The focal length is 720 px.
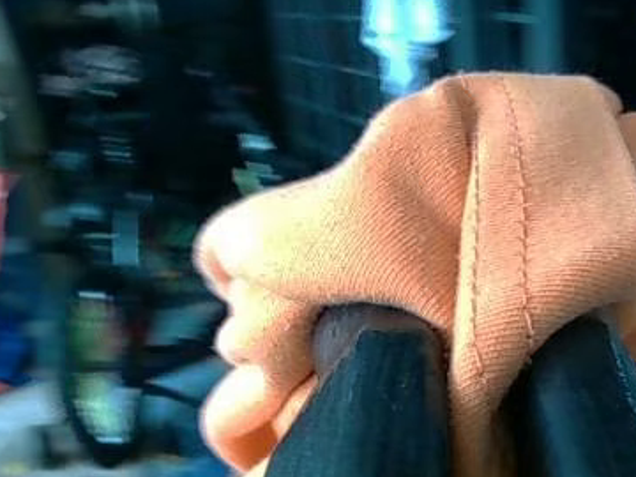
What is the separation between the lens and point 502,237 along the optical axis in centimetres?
7.2

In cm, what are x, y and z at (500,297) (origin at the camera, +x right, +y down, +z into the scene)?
(1.8, 0.6, 6.8)

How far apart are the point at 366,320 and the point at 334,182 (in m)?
0.02

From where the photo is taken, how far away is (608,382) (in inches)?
2.42

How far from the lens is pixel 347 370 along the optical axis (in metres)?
0.07

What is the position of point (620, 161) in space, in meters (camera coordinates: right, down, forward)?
(0.034, -0.009, 0.078)

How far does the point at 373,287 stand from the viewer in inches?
3.10

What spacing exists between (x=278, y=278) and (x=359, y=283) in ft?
0.05

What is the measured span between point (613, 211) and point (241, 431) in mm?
67

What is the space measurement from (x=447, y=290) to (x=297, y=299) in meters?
0.02

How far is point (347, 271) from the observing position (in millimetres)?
82

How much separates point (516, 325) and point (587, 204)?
0.02m

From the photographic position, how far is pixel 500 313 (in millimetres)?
67

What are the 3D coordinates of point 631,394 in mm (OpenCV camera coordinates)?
(28, 14, 61)

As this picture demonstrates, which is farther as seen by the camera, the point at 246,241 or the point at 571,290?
the point at 246,241

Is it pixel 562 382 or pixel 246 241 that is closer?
pixel 562 382

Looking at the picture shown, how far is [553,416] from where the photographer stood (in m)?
0.06

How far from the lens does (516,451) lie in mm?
66

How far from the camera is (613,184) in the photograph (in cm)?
7.5

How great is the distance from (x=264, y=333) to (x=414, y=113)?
0.03m
